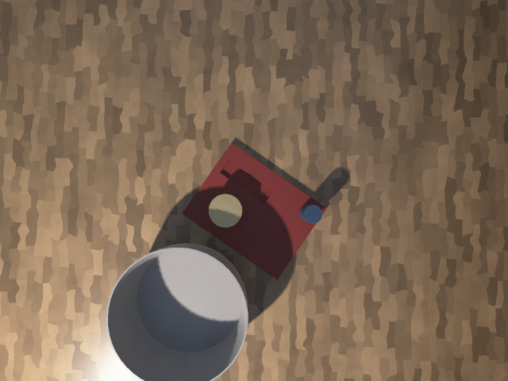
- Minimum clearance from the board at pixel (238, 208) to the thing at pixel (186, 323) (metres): 0.018 metres
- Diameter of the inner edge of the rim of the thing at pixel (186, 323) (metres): 0.200 metres
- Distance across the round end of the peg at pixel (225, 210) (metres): 0.054 metres
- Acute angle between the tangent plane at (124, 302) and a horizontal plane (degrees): 84 deg
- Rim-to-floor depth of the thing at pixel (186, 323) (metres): 0.094 metres
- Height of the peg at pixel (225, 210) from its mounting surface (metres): 0.036 metres
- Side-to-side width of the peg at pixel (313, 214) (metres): 0.029 metres
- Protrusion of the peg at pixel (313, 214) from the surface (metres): 0.050 metres
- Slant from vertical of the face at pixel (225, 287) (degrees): 90 deg
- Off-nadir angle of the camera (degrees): 1 deg
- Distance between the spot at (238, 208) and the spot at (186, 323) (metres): 0.223 metres
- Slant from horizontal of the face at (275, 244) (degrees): 0 deg
